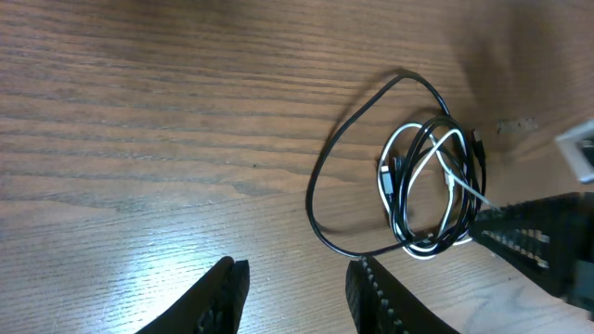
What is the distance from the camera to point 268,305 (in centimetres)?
25.7

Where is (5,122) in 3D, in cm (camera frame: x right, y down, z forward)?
(-16.8, -2.5, 17.0)

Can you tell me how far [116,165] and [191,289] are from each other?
15.9 cm

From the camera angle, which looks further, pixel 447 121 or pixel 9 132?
pixel 447 121

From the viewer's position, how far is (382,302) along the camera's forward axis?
0.071 metres

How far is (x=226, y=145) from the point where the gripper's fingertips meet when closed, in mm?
148

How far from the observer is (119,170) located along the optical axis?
19.7 centimetres

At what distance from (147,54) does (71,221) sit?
0.385 ft

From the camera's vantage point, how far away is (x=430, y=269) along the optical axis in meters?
0.336

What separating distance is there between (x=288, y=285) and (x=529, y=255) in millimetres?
203

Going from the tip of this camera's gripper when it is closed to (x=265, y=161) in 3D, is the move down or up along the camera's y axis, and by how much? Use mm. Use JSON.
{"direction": "up", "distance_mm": 38}

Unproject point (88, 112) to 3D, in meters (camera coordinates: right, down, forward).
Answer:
(-0.131, -0.034, 0.186)

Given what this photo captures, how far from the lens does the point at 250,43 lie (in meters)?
0.221

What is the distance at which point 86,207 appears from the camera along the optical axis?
0.192 metres

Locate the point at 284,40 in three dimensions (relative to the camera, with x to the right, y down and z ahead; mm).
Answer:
(-11, -98, 232)

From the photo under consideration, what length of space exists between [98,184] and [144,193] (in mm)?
27

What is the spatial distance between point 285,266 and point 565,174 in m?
0.437

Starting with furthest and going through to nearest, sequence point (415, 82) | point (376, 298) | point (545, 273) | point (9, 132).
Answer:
point (415, 82)
point (545, 273)
point (9, 132)
point (376, 298)

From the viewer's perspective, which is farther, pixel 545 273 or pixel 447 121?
pixel 447 121

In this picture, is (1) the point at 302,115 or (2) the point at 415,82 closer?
(1) the point at 302,115

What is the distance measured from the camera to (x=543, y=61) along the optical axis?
37.2 cm

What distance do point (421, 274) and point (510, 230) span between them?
0.110 m

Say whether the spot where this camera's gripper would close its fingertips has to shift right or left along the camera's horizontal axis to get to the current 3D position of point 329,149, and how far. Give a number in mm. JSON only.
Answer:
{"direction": "right", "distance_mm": 27}

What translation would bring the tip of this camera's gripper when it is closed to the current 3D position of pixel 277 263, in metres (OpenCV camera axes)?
(-0.018, 0.048, 0.160)

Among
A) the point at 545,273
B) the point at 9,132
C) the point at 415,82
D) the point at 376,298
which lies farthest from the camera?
the point at 415,82

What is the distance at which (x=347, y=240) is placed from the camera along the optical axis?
282 mm

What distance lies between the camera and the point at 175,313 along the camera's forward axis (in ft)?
0.201
